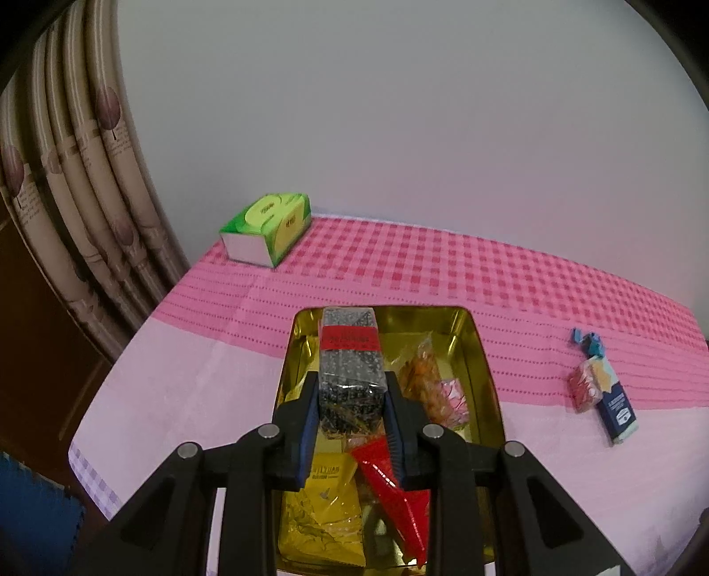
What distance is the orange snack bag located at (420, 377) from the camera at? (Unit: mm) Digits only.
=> 218
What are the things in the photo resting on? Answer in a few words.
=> A table with a pink-and-white cloth
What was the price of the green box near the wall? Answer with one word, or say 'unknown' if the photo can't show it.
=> Unknown
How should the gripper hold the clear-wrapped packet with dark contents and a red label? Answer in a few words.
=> Gently, without crushing it
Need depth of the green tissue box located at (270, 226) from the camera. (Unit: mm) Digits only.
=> 368
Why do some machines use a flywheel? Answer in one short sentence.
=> A flywheel stores spinning energy and helps keep the machine's speed steady.
